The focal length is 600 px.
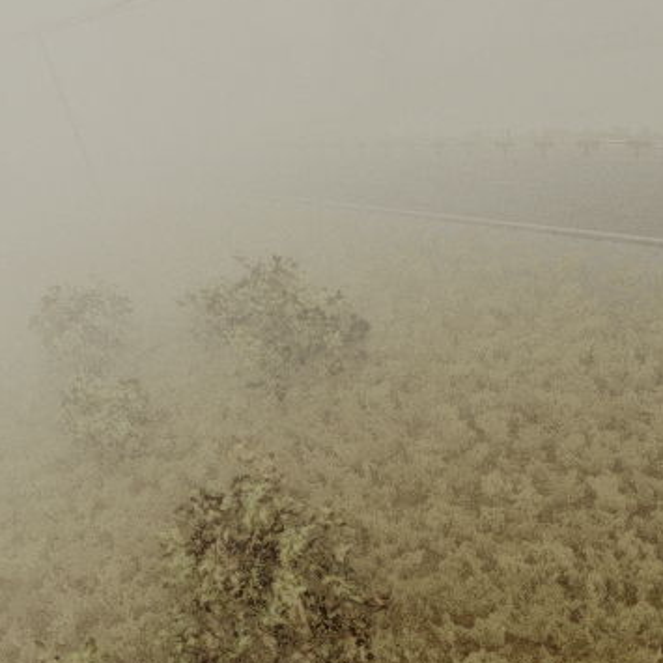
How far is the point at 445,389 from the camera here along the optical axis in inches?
552

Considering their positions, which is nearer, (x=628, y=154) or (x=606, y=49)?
(x=628, y=154)

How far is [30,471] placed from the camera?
45.4 ft

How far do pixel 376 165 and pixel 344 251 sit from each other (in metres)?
12.6

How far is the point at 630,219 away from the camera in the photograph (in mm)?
19726

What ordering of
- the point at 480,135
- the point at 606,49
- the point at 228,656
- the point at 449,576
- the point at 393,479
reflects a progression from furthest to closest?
the point at 606,49, the point at 480,135, the point at 393,479, the point at 449,576, the point at 228,656

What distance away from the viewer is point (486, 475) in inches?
463

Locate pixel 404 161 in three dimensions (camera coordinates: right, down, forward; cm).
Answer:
(380, -931, 3263)

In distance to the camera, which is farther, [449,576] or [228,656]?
[449,576]

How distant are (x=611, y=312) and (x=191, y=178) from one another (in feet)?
109

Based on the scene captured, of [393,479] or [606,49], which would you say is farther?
[606,49]

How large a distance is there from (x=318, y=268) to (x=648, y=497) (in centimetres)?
1357

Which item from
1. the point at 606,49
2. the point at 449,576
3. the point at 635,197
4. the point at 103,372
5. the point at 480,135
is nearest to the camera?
the point at 449,576

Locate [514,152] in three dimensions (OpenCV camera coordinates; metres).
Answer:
(8.89, -8.97, 30.36)

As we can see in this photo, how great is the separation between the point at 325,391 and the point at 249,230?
1504 cm

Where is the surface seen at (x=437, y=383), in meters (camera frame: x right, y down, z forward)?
(2.39, 1.17, 14.35)

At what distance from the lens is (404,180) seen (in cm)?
2910

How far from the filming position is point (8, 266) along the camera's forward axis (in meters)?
31.0
